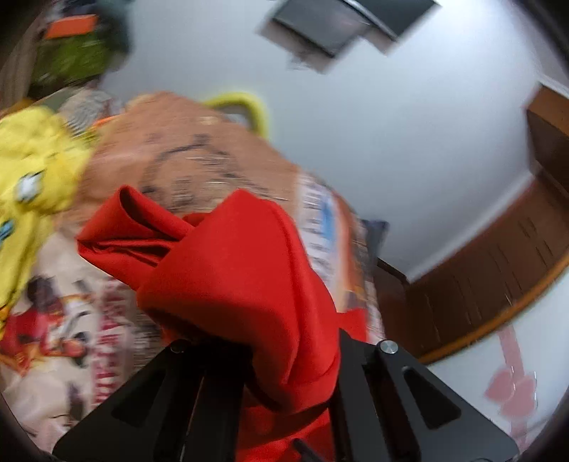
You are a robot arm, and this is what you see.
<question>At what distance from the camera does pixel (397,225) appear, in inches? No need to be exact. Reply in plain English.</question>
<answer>From where the picture was taken, pixel (397,225) is about 58 inches away.</answer>
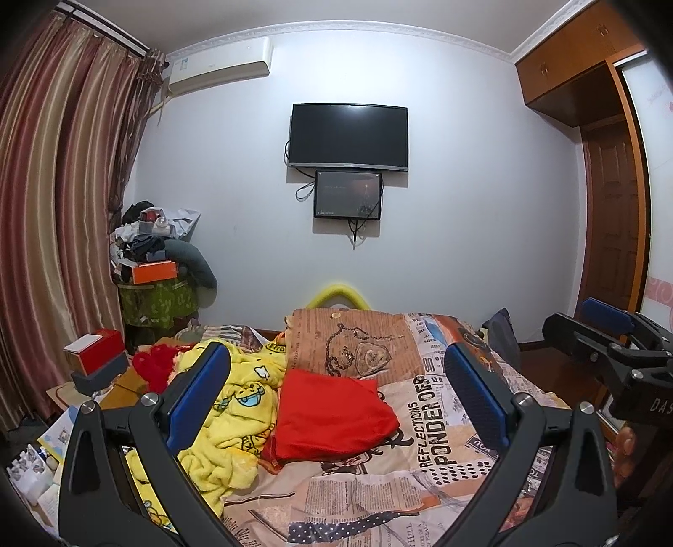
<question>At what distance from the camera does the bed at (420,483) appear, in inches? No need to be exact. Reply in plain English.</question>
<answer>From where the picture was taken, the bed at (420,483) is about 11 inches away.</answer>
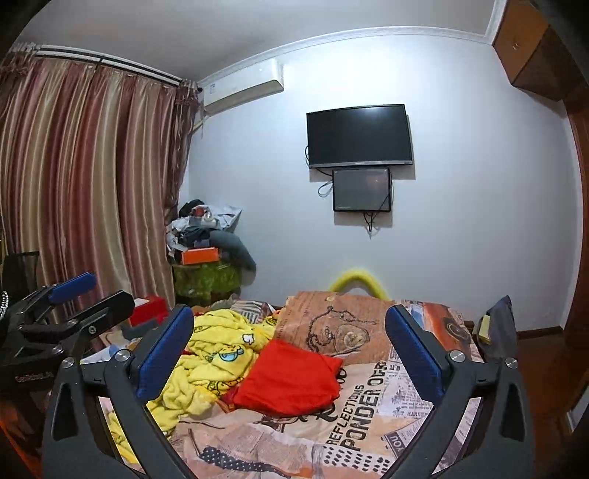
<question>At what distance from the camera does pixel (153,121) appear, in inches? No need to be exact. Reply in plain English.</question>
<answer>From where the picture was taken, pixel (153,121) is about 57 inches away.</answer>
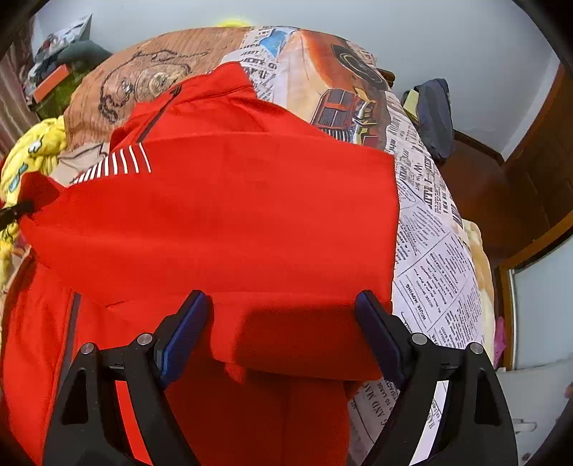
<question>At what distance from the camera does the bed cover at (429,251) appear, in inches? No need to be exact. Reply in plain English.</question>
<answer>From where the picture was taken, the bed cover at (429,251) is about 6 inches away.</answer>
